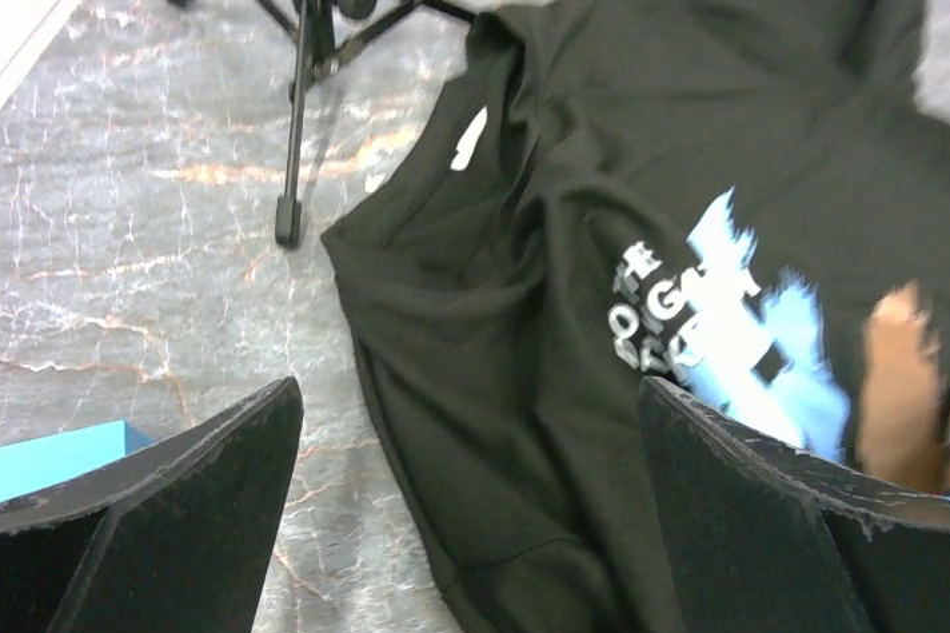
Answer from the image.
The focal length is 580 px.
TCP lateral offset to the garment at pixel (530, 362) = 2.3 centimeters right
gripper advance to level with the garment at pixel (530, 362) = 5.0 centimeters
